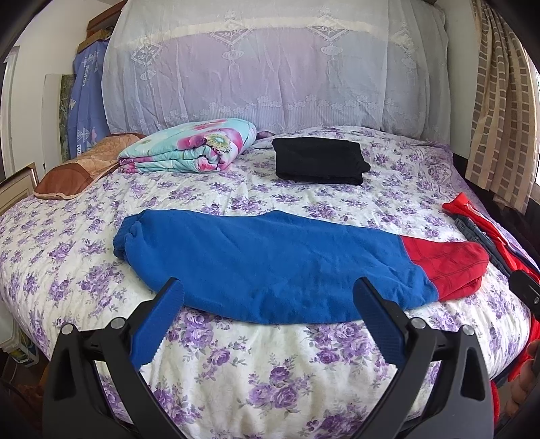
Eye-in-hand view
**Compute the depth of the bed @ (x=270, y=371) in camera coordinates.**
15.2 centimetres

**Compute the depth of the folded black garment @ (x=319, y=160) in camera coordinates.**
55.8 centimetres

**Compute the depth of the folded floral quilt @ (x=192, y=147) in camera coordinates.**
56.7 centimetres

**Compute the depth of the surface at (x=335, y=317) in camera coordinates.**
19.6 centimetres

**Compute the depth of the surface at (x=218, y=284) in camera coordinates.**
22.3 centimetres

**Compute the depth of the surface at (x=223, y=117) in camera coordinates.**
86.9 centimetres

